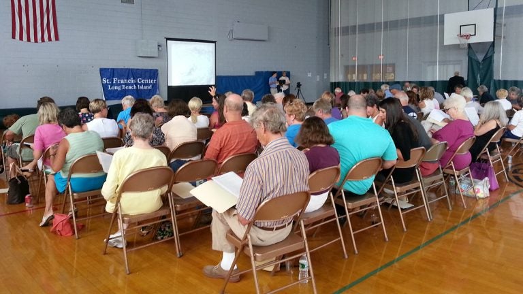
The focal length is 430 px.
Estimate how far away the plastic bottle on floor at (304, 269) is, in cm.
318.9
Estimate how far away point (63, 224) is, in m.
4.11
